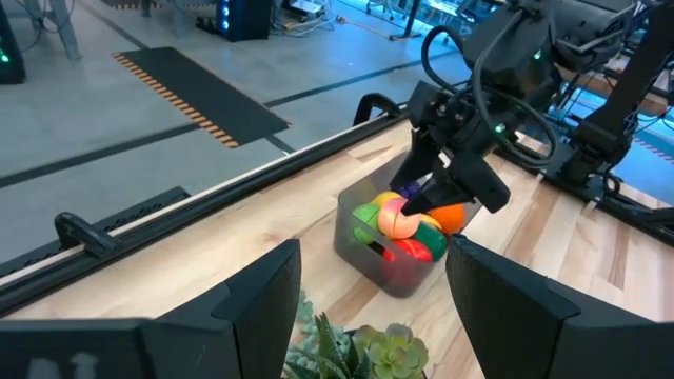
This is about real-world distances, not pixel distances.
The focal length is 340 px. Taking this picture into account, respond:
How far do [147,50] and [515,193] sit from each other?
3.142 m

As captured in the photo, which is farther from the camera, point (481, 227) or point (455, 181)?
point (481, 227)

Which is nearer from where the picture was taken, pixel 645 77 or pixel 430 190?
pixel 430 190

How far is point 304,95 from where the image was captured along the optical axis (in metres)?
2.763

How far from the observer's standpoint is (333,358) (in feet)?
0.797

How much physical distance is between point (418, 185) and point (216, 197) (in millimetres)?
274

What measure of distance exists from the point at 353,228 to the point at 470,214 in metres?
0.219

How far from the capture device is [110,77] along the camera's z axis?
93.07 inches

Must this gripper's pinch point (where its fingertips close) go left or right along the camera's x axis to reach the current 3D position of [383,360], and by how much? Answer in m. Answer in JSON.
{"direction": "right", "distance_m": 0.024}

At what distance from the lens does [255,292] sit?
6.9 cm

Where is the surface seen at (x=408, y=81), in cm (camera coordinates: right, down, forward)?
(70.0, -115.6, 353.4)

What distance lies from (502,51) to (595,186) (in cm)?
56.4

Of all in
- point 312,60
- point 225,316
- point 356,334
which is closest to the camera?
point 225,316

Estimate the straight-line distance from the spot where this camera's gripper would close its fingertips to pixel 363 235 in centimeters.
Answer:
28.9

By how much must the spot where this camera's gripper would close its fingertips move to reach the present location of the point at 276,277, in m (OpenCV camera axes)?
(-0.025, 0.000, -0.031)

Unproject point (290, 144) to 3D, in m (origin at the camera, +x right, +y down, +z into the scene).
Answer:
(-0.321, -0.307, 2.175)

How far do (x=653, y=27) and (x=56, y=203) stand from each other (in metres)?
1.957

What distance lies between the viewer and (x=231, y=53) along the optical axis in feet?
10.245

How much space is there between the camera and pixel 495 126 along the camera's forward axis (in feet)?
1.154

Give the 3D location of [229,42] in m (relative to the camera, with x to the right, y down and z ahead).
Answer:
(-1.090, -1.469, 3.315)

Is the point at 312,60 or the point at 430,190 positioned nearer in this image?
the point at 430,190

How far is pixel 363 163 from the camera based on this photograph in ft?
2.043

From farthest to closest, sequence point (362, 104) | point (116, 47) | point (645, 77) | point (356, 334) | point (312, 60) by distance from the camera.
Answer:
point (312, 60)
point (116, 47)
point (362, 104)
point (645, 77)
point (356, 334)

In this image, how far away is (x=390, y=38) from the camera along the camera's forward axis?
4617mm

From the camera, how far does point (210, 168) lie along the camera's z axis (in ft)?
6.013

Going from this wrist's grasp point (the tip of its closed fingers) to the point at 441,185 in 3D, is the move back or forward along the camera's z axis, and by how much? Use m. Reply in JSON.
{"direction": "forward", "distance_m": 0.253}

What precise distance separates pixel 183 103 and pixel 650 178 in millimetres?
3800
